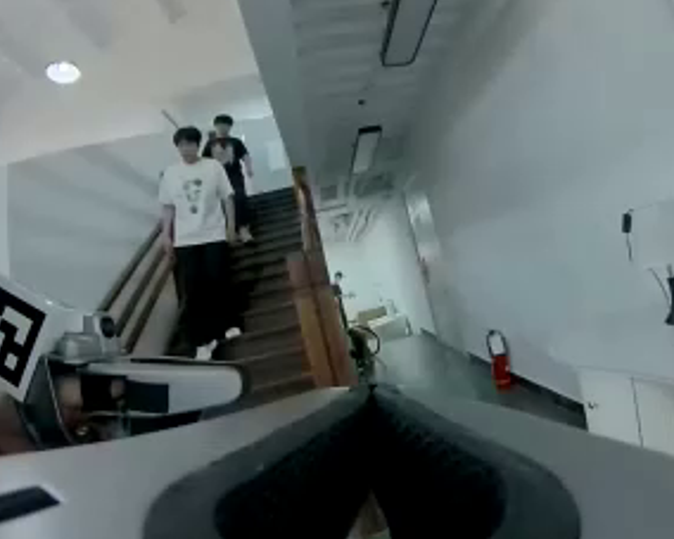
1. Is the camera closer to point <596, 423> than to point <205, 378>?
A) Yes
B) No
B
2. How far is point <582, 112> from where the picture was taken?
A) 122 centimeters
B) 25 centimeters
C) 42 centimeters
D) 72 centimeters
A
3. Please tell me the depth of point <430, 13> as seen from the camera.
A) 65 centimeters
B) 137 centimeters
C) 30 centimeters
D) 14 centimeters
B
4. Point <532, 81> closer than point <620, 48>?
A) Yes
B) No
B
